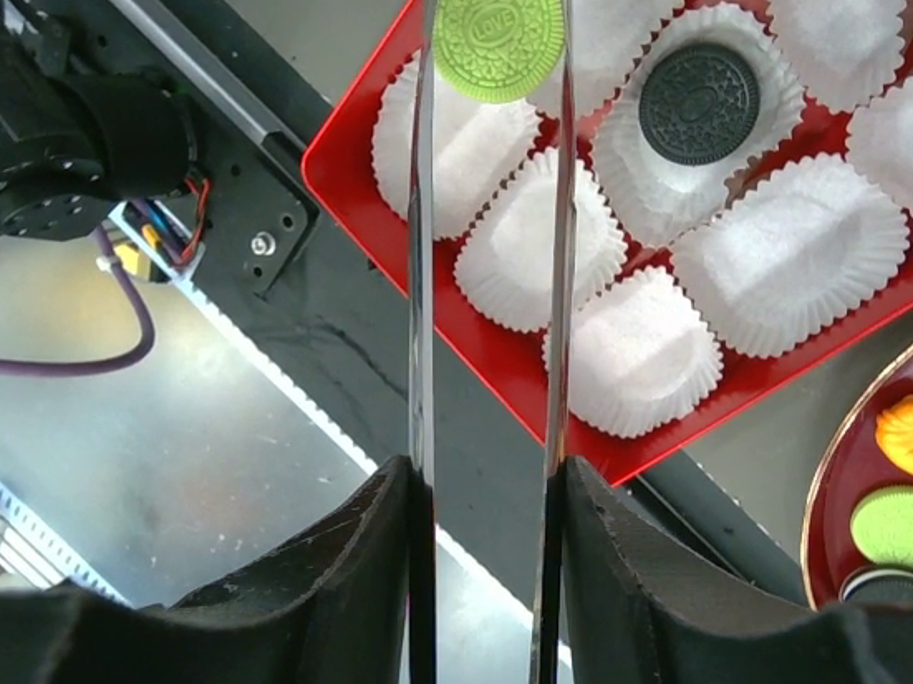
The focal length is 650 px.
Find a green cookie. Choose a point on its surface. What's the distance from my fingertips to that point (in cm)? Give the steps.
Where the fingertips would meet: at (489, 468), depth ≈ 14.9 cm
Green cookie: at (499, 35), depth ≈ 18.8 cm
Forward = object depth - fingertip depth = 18.8 - 14.9 = 3.9 cm
Right of the fingertips ≈ 0.2 cm
Down from the fingertips ≈ -12.1 cm
Distance = √(forward² + right² + down²) = √(3.9² + 0.2² + (-12.1)²) = 12.7 cm
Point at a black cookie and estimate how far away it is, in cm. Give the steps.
Pixel: (700, 103)
Edges: (670, 53), (727, 154)
Span in pixels = √((727 - 670)² + (154 - 53)²) = 116 px
True span ≈ 4.5 cm
Depth = focal length · true span / span in pixels = 650 · 4.5 / 116 = 25.2 cm
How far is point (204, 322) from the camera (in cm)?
41.8
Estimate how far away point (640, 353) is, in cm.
32.0
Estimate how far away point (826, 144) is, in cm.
24.9
